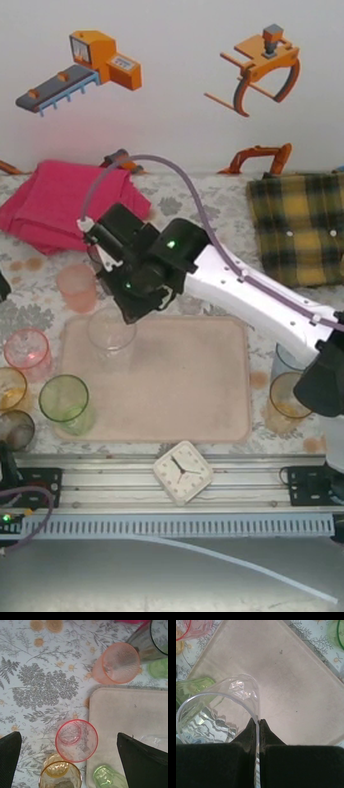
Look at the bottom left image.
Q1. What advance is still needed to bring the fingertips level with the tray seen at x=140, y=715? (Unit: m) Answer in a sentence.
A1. Only counting the approach direction, the tray seen at x=140, y=715 is forward of the fingertip plane by 0.185 m.

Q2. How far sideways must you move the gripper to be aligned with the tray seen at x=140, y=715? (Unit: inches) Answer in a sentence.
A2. Measured sideways from the fingers, the position of the tray seen at x=140, y=715 is 7.5 in right.

